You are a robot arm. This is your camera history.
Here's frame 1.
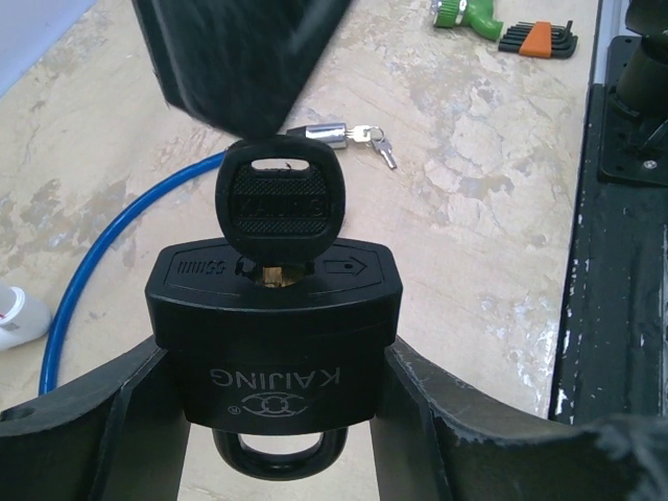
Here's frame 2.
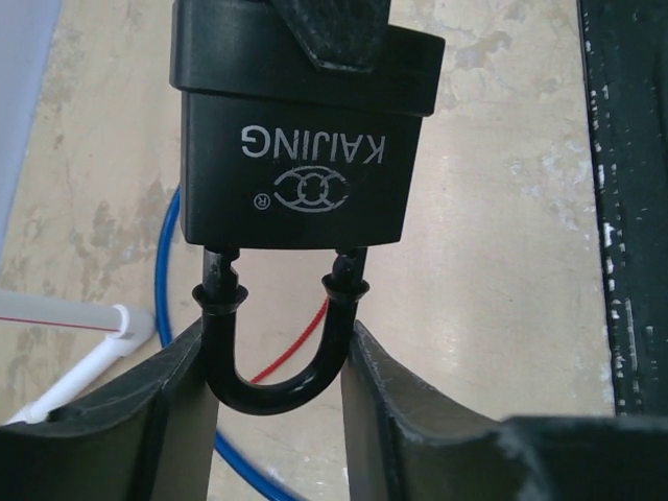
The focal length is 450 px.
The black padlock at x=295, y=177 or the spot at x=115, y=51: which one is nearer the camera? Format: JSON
{"value": "black padlock at x=295, y=177"}

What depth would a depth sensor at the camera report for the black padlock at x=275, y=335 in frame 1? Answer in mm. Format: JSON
{"value_mm": 96}

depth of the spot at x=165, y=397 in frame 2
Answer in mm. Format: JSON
{"value_mm": 81}

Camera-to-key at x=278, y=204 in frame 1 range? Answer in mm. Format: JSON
{"value_mm": 91}

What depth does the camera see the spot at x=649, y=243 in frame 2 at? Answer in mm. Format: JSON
{"value_mm": 322}

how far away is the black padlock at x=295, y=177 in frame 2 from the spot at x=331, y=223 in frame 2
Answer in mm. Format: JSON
{"value_mm": 14}

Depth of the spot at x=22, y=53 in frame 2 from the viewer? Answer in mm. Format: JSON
{"value_mm": 660}

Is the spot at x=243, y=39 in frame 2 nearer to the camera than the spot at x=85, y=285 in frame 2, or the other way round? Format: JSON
{"value": "spot at x=243, y=39 in frame 2"}

